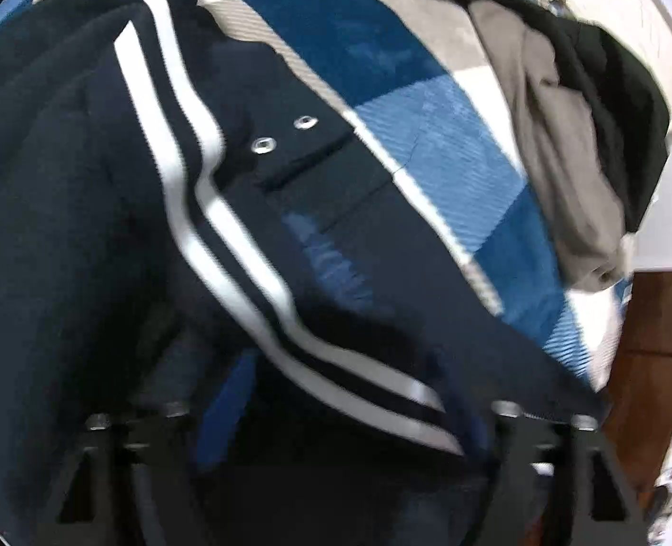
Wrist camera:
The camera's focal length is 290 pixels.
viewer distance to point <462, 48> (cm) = 25.9
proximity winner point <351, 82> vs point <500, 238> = point <351, 82>
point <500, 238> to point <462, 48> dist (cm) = 25.2
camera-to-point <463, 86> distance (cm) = 24.5
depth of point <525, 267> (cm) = 24.9
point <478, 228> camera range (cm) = 22.9
